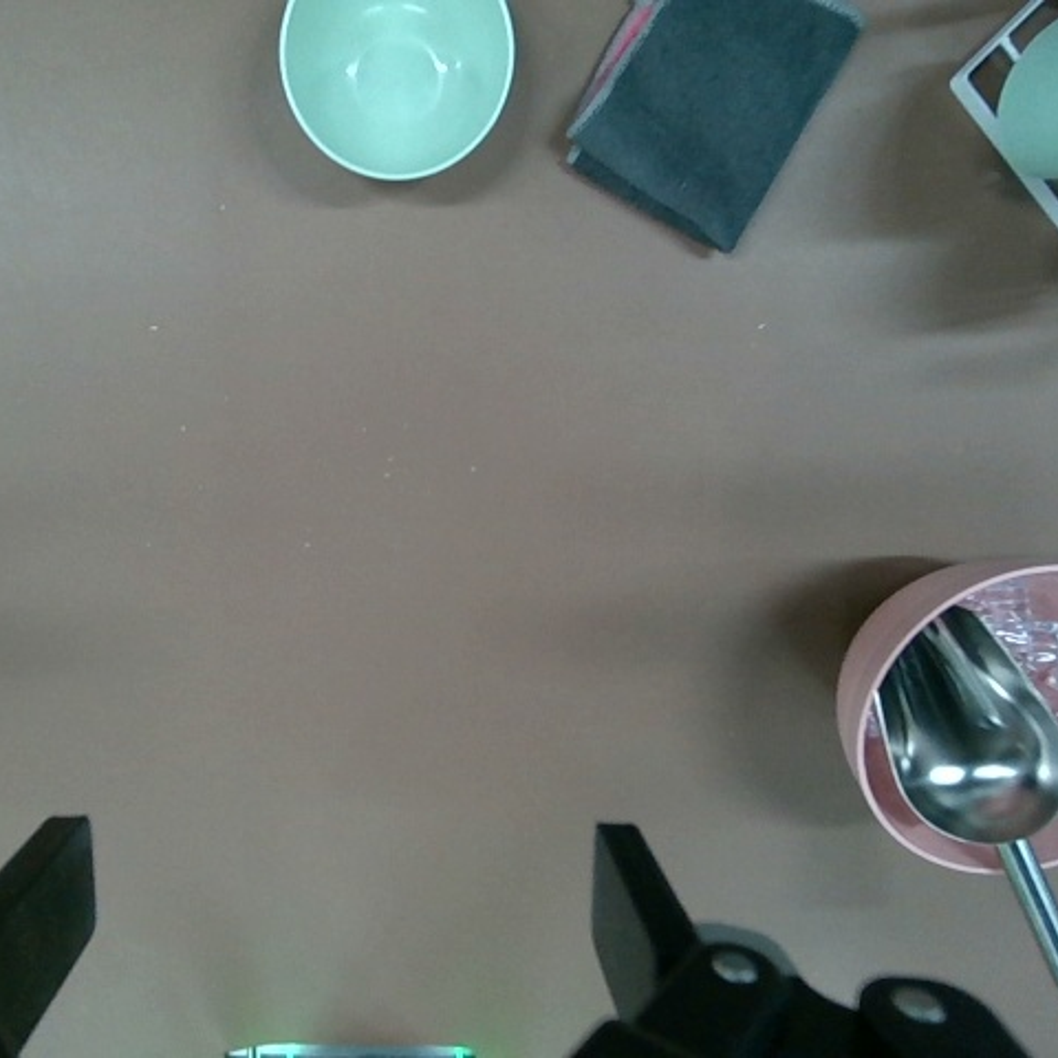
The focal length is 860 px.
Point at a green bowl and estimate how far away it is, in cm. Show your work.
Location: (393, 82)
Endpoints: (285, 90), (508, 90)
Size in the image = 508 - 285 = 223 px
Actual size ≈ 11.7 cm
Depth = focal length · actual size / size in the image = 860 · 11.7 / 223 = 45.1 cm
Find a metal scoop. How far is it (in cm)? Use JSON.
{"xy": [977, 743], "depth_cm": 50.1}
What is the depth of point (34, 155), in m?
0.487
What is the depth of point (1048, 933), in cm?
48.9
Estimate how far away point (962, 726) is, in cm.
50.4
